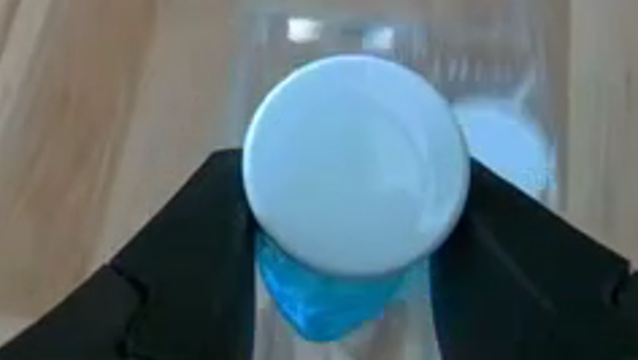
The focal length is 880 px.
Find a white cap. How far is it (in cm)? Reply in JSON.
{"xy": [352, 144], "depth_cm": 8.6}
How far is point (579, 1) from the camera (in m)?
0.292
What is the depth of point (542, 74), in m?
0.279
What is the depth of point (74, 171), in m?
0.256
